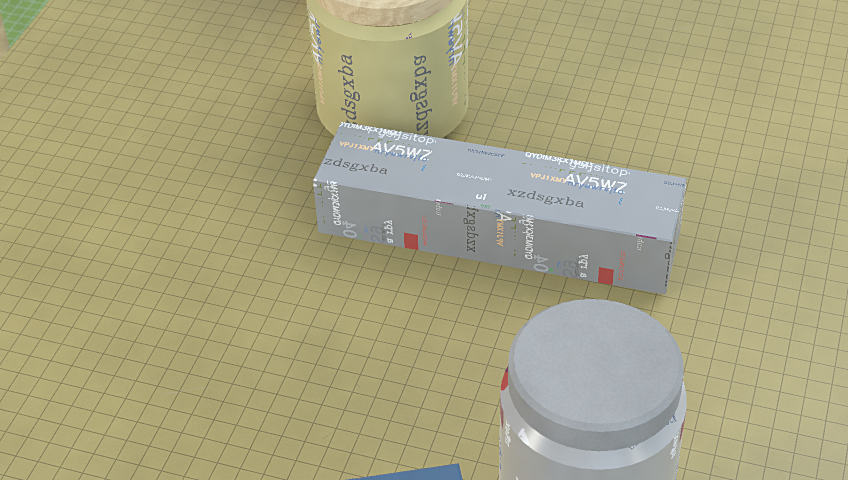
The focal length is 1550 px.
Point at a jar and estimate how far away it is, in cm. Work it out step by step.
Pixel: (592, 396)
Endpoints: (501, 389), (684, 389)
Size in pixels = 684 - 501 = 183 px
Real size ~ 6.8 cm
Distance from the camera = focal length * real size / size in pixels = 1550 * 6.8 / 183 = 57.6 cm
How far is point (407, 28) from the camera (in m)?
0.79
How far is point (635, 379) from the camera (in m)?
0.55
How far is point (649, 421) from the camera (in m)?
0.54
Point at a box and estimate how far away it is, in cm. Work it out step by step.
Pixel: (501, 206)
Endpoints: (317, 172), (678, 236)
Size in pixels = sqrt((678 - 317)**2 + (236 - 172)**2) = 367 px
Real size ~ 18.4 cm
Distance from the camera = focal length * real size / size in pixels = 1550 * 18.4 / 367 = 77.7 cm
